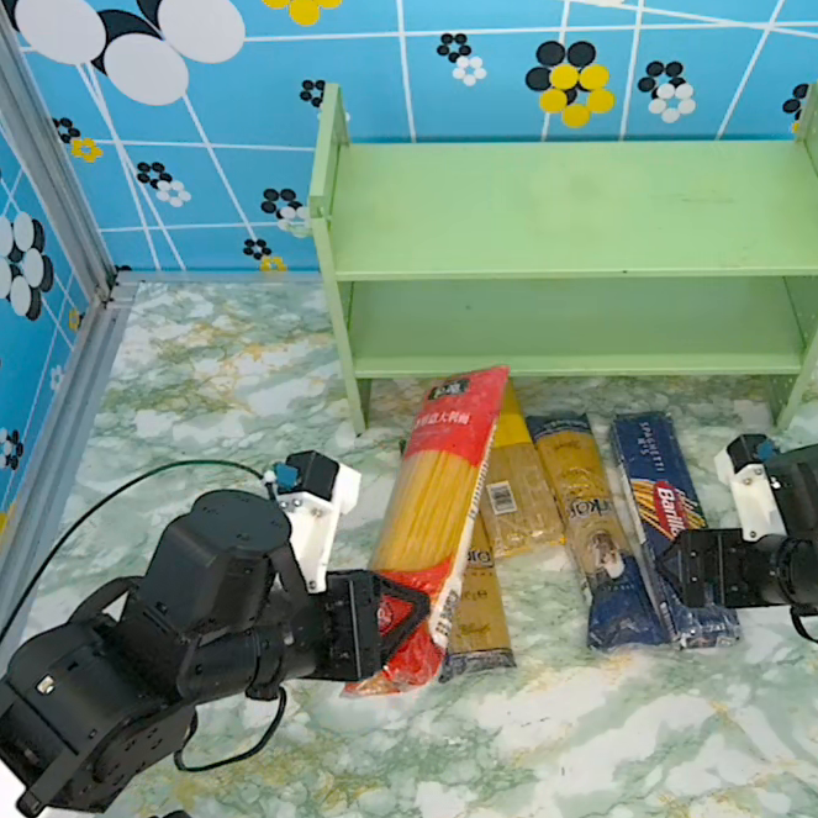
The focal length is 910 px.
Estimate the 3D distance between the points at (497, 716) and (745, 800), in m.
0.234
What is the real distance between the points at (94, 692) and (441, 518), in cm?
29.2
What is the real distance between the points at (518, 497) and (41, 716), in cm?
58.7
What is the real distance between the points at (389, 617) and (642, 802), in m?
0.351
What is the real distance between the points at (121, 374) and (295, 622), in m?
0.677
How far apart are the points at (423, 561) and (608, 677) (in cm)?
31.7
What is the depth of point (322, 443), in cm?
106.1
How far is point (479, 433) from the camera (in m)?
0.734
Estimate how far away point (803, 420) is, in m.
1.074
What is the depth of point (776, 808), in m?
0.812
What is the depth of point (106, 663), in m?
0.472
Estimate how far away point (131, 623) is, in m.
0.497
